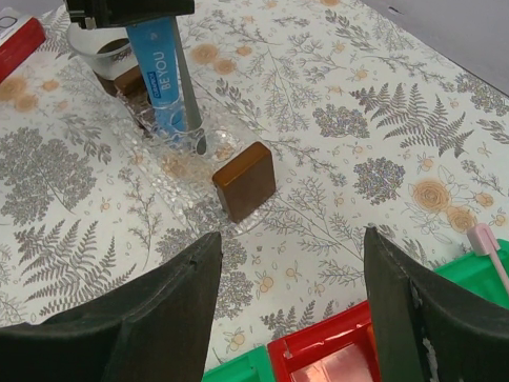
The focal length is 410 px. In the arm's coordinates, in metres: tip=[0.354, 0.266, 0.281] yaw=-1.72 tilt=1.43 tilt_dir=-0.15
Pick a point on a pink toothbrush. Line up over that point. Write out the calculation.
Pink toothbrush: at (481, 237)
Where the gripper would land: (301, 357)
Offset right in the image ≈ 0.161 m
Offset up in the image ≈ 0.096 m
Image right, in the arm's axes = (cos(yaw), sin(yaw)) = (cos(-1.72), sin(-1.72)) = (-0.149, -0.989)
Image up, in the arm's axes = (-sin(yaw), cos(yaw)) = (0.989, -0.149)
Move = offset right × image right + offset up × image up = 0.161 × (-0.149, -0.989) + 0.096 × (0.989, -0.149) = (0.071, -0.174) m
Target = tip + move = (0.354, 0.266) + (0.071, -0.174) = (0.425, 0.092) m
Length of the move = √(0.071² + (-0.174)²) = 0.188 m
Lined up to begin with (within 0.02 m)? 0.188 ≥ 0.02, so no
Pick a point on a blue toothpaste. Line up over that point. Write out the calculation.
Blue toothpaste: at (151, 37)
Where the gripper would land: (301, 357)
Offset right in the image ≈ -0.134 m
Offset up in the image ≈ 0.252 m
Image right, in the arm's axes = (cos(yaw), sin(yaw)) = (cos(-1.72), sin(-1.72)) = (-0.149, -0.989)
Image up, in the arm's axes = (-sin(yaw), cos(yaw)) = (0.989, -0.149)
Move = offset right × image right + offset up × image up = -0.134 × (-0.149, -0.989) + 0.252 × (0.989, -0.149) = (0.269, 0.095) m
Target = tip + move = (0.354, 0.266) + (0.269, 0.095) = (0.623, 0.361) m
Length of the move = √(0.269² + 0.095²) = 0.285 m
Lined up to begin with (within 0.02 m)? 0.285 ≥ 0.02, so no
